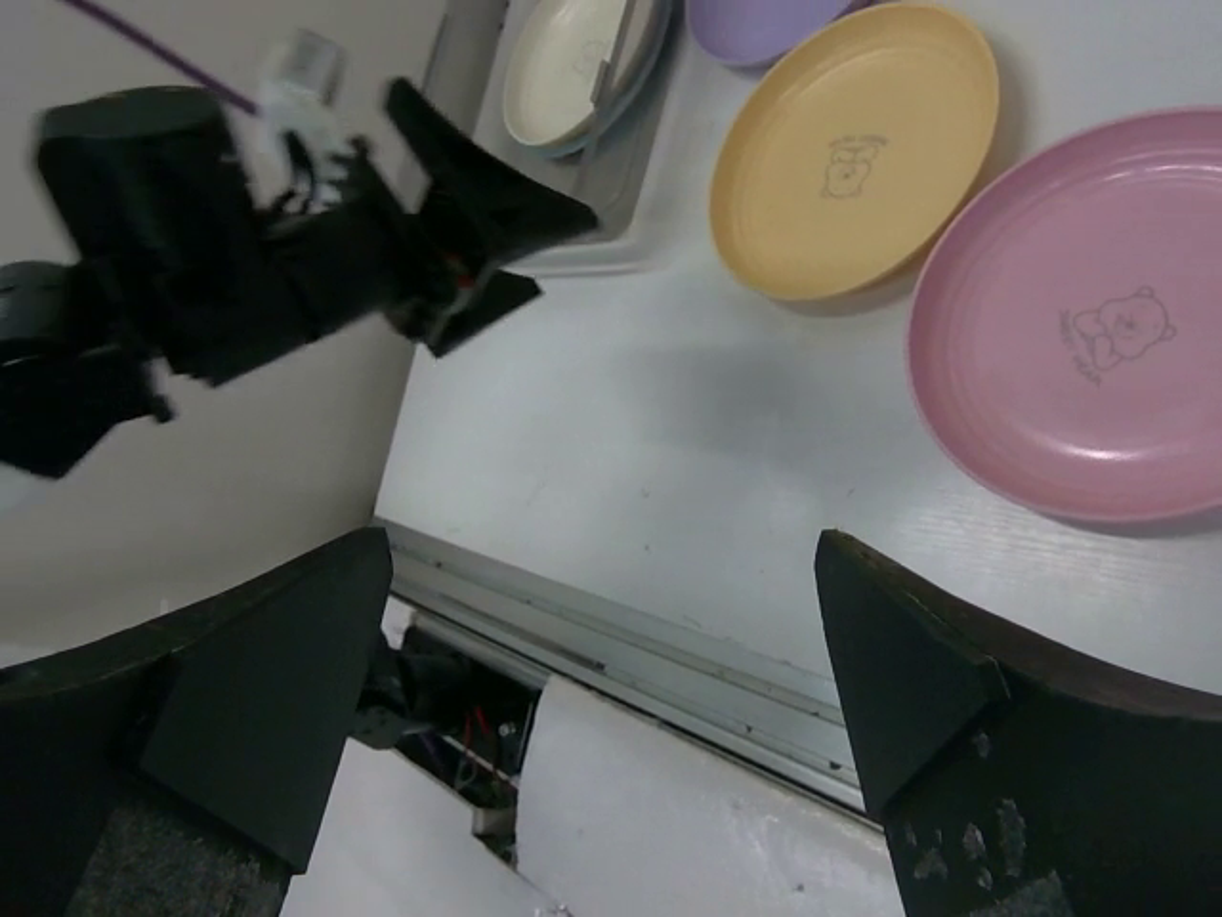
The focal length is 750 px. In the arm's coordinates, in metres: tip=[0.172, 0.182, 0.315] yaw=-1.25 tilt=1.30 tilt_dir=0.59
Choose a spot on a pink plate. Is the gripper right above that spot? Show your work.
Pink plate: at (1066, 325)
Where the gripper would land: (1056, 637)
Error right in the picture ≈ 0.031 m
Error up in the picture ≈ 0.152 m
Picture right, in the arm's axes = (cos(yaw), sin(yaw)) = (cos(-1.25), sin(-1.25)) = (0.315, -0.949)
Picture up, in the arm's axes = (-sin(yaw), cos(yaw)) = (0.949, 0.315)
Move = error right * picture right + error up * picture up = 0.031 * (0.315, -0.949) + 0.152 * (0.949, 0.315) = (0.154, 0.018) m
New position = tip + move = (0.172, 0.182) + (0.154, 0.018) = (0.326, 0.200) m
Length of the move = sqrt(0.154^2 + 0.018^2) = 0.155 m
Lined up (within 0.02 m)? 0.155 >= 0.02, so no
